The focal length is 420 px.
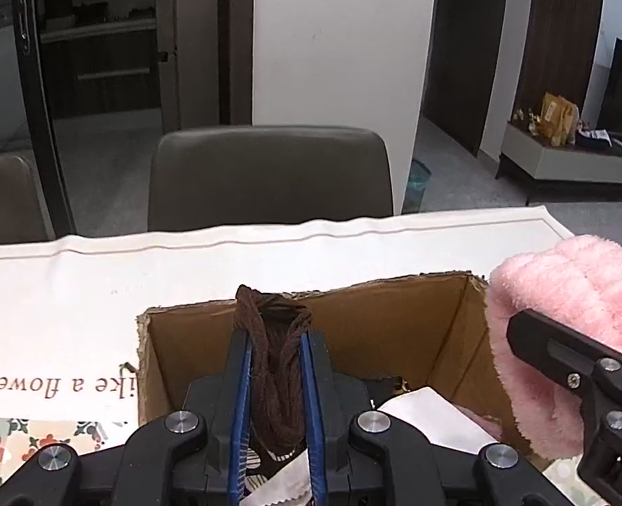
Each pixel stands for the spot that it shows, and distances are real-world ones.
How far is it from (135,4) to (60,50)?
2.291 feet

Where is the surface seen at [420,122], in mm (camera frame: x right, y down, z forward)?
(943, -1097, 3360)

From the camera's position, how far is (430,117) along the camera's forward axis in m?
3.441

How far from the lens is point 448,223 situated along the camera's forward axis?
25.21 inches

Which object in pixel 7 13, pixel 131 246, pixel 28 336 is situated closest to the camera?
pixel 28 336

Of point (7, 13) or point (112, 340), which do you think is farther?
point (7, 13)

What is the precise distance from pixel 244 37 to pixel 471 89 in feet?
7.304

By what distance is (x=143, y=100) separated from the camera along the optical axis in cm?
292.8

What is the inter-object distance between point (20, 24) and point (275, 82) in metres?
0.903

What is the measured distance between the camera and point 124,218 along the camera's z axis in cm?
183.9

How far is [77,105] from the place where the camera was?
2809 mm

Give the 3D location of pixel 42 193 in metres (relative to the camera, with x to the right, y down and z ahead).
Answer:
(-1.028, -0.222, 1.361)

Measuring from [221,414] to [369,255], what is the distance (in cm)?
49.3

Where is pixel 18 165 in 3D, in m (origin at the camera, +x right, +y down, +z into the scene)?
(-0.433, -0.128, 0.502)

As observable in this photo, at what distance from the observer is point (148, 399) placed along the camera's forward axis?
0.193 metres

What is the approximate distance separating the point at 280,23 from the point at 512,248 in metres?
0.959

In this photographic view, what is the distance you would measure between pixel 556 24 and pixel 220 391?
2.860 meters

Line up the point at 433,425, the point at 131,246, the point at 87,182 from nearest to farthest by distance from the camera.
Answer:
the point at 433,425 → the point at 131,246 → the point at 87,182

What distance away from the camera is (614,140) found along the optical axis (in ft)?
7.754

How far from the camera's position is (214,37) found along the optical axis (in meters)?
1.257

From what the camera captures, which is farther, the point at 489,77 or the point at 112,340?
the point at 489,77

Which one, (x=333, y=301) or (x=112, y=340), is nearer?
(x=333, y=301)

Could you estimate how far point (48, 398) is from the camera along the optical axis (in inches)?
12.96
